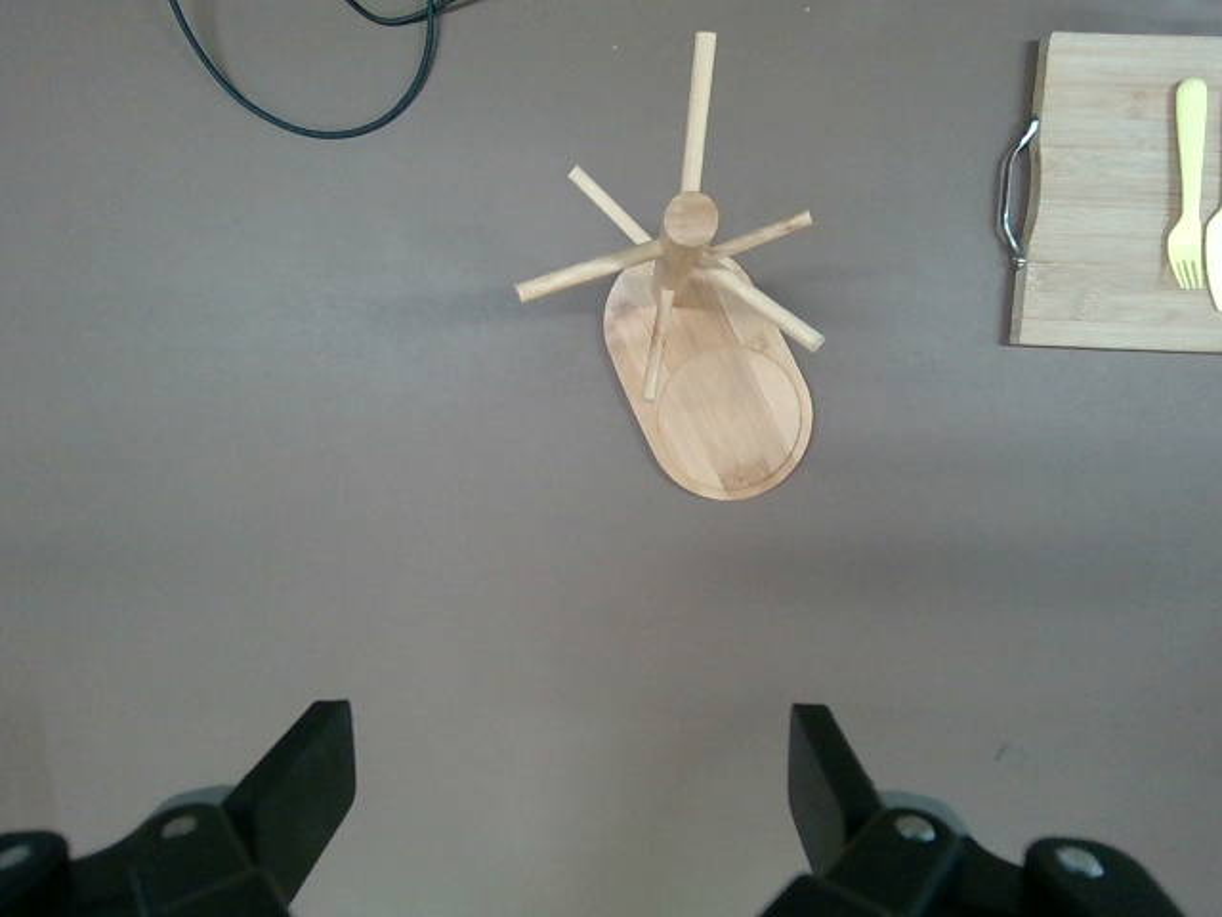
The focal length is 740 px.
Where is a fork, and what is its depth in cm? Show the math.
Position in the image: (1190, 96)
Endpoints: (1185, 287), (1187, 79)
Apparent size = √((1187 − 1185)² + (287 − 79)²) = 208 px
Physical size ≈ 15.6 cm
Depth = focal length × physical size / apparent size = 740 × 15.6 / 208 = 55.5 cm
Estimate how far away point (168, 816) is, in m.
0.105
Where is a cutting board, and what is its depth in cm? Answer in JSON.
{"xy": [1096, 285], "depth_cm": 58.9}
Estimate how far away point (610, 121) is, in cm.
59.6
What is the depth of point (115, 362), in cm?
62.4
